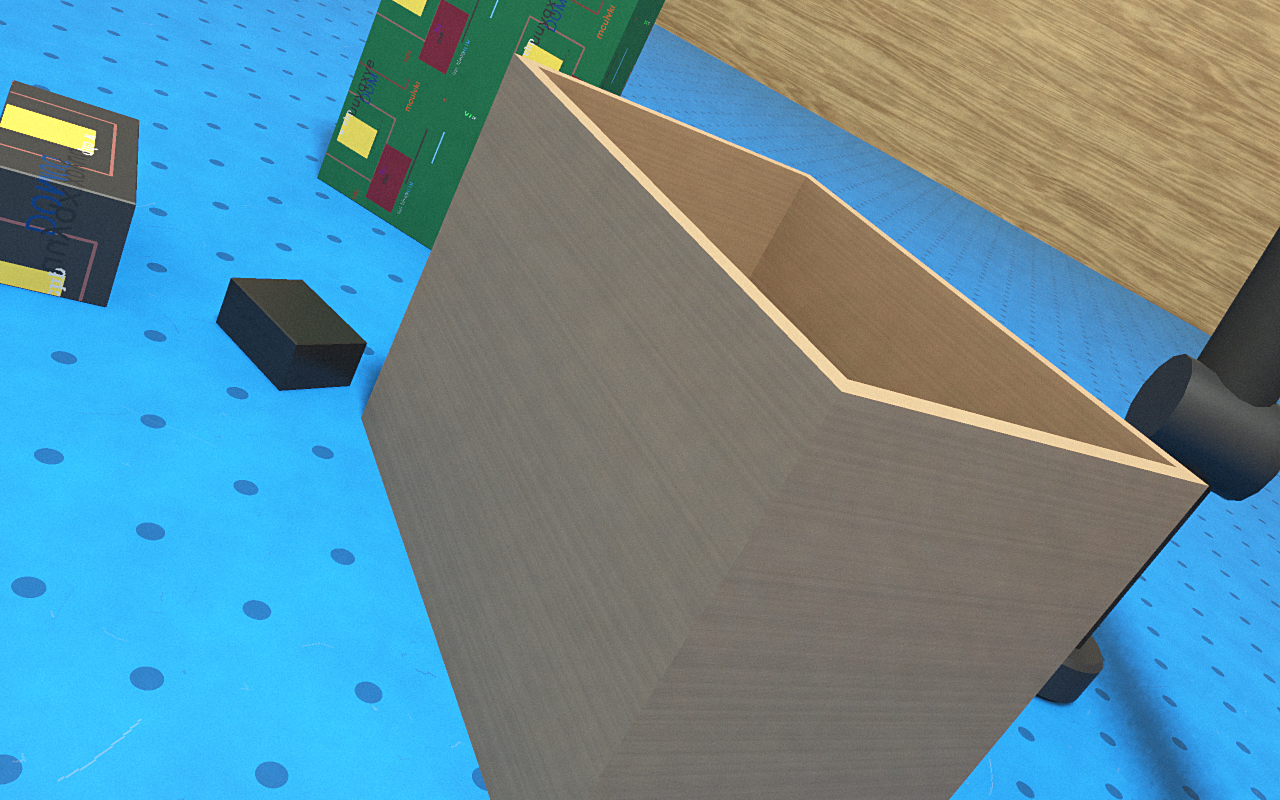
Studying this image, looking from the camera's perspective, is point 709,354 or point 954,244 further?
point 954,244

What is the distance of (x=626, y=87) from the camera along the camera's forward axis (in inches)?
83.41

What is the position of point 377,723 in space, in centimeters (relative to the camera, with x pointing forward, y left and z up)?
(40.8, 10.2, -12.6)

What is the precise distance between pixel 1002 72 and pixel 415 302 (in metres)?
3.267

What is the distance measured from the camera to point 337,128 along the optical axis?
2.827ft

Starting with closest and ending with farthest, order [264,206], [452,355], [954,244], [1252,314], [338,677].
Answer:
[338,677]
[452,355]
[1252,314]
[264,206]
[954,244]

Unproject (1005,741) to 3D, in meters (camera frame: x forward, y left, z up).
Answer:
(0.615, -0.215, -0.201)

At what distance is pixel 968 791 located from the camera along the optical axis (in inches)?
21.80

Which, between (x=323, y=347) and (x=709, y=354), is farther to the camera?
(x=323, y=347)

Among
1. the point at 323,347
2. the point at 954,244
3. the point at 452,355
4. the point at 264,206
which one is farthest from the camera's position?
the point at 954,244

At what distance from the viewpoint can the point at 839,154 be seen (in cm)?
287.3

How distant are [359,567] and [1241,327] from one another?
520 mm

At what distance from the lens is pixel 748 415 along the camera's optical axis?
31.7 centimetres

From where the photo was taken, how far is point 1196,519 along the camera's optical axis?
1266 mm

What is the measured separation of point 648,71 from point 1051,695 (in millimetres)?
2082

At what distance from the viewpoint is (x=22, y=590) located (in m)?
0.384

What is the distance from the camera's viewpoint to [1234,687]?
856mm

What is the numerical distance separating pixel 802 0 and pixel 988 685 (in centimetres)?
347.2

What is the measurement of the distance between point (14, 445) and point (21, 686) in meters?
0.136

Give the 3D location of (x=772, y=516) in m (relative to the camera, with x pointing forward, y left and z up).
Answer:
(0.306, -0.039, -0.034)

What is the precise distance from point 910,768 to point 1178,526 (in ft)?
1.036

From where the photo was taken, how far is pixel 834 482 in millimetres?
308
